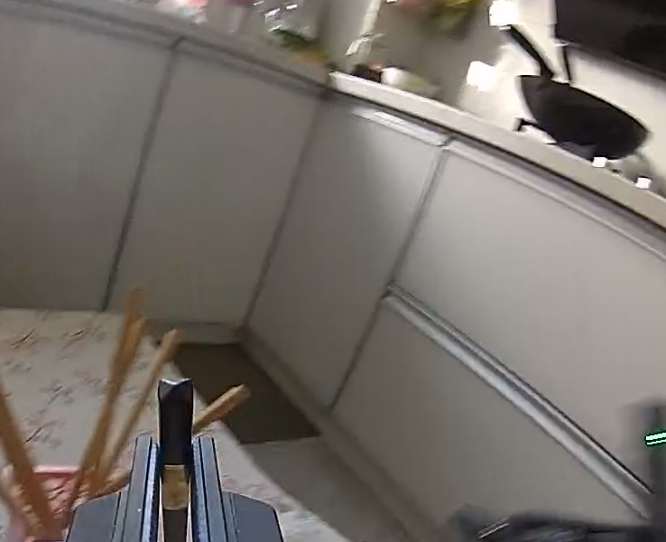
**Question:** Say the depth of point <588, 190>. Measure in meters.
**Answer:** approx. 0.828 m

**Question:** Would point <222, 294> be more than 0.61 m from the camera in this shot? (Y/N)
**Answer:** Y

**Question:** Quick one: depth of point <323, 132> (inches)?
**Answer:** approx. 50.7 in

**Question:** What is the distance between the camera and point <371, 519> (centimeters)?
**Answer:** approx. 104.9 cm

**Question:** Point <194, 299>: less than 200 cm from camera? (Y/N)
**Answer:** Y

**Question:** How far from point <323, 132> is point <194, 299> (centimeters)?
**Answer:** approx. 50.6 cm

